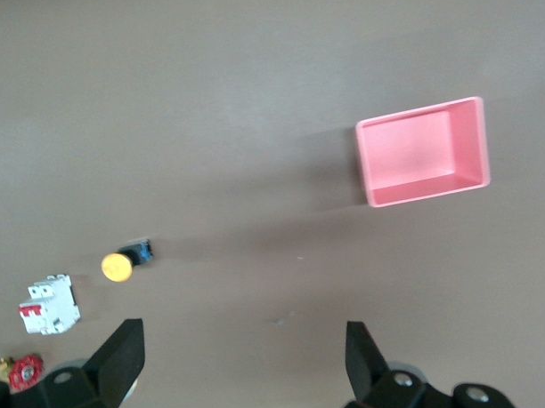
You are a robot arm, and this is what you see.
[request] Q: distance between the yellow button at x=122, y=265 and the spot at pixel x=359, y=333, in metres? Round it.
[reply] 0.39m
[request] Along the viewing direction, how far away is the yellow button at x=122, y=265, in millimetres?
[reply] 451mm
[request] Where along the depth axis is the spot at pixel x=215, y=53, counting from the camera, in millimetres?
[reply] 472mm
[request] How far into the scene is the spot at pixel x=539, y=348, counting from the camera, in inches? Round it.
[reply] 21in
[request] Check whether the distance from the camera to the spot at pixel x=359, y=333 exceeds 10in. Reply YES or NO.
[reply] NO
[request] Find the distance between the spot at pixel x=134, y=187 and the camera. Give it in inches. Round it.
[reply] 20in
